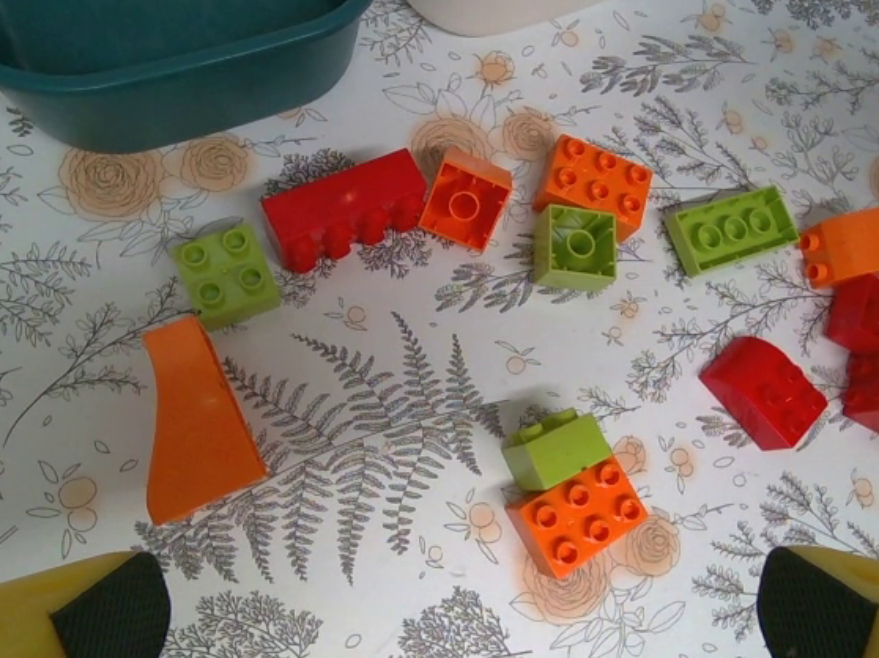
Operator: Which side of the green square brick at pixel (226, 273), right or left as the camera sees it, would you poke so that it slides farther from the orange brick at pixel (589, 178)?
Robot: Right
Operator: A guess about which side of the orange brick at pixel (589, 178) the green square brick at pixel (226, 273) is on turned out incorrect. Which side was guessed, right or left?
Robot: Right
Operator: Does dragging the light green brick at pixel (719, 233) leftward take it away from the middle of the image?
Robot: No
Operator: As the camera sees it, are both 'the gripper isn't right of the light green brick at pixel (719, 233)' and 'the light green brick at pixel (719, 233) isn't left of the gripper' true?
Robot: Yes
